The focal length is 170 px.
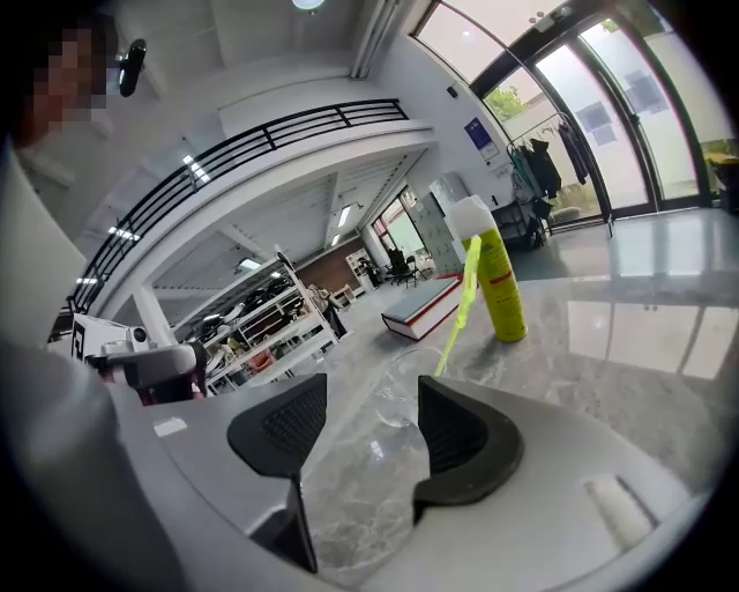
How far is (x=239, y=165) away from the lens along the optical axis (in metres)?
1.806

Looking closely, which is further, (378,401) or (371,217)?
(371,217)

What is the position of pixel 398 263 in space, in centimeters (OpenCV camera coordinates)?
(80.6, -85.9, 519.0)

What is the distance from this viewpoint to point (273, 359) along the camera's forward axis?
153.11 inches

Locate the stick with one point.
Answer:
(470, 281)

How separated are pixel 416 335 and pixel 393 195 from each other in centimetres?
523.3

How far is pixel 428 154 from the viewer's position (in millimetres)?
2908

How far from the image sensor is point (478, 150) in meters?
2.108

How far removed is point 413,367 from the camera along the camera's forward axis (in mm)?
329

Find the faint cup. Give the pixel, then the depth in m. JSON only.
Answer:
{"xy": [397, 399], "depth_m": 0.270}

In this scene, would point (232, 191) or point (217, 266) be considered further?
point (217, 266)

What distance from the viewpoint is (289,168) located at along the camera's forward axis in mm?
1851

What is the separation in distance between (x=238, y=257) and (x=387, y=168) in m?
3.972

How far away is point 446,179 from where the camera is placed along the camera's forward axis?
2635 mm

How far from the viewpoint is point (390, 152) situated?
238.3 cm

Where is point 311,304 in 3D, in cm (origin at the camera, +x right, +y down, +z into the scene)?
(-74.4, 16.1, 205.7)

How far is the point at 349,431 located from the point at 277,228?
410.9 centimetres

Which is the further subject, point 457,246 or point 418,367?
point 457,246

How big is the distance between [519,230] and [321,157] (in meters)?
3.101
